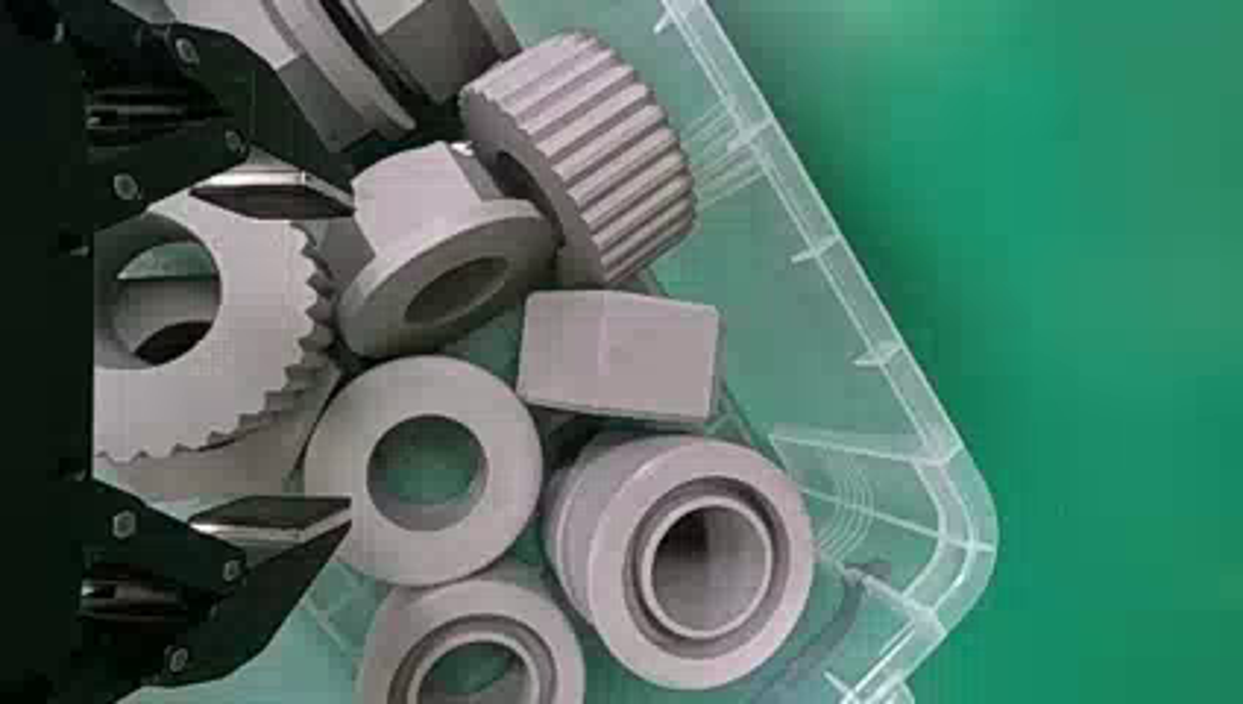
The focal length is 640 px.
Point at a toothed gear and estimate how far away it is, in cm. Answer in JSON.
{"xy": [567, 121], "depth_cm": 23.0}
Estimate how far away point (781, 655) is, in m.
0.267
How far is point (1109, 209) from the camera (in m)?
0.465
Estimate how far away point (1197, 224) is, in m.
0.488
